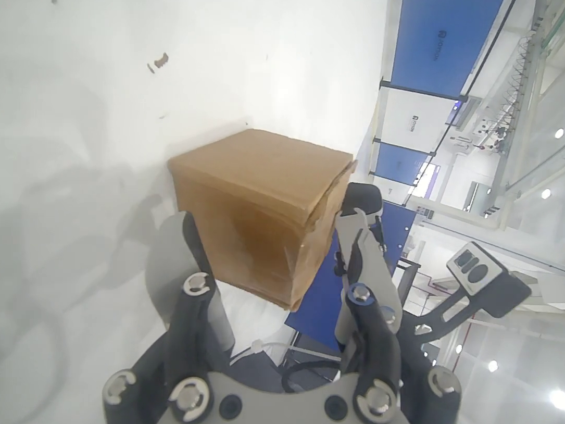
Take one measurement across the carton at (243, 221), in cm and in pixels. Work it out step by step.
Real size ≈ 10.4 cm
Edges: (224, 282), (271, 132)
Size in pixels = √((271 − 224)² + (282 − 132)²) = 157 px
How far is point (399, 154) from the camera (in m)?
4.292
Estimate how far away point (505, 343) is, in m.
5.060
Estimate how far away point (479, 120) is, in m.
5.013
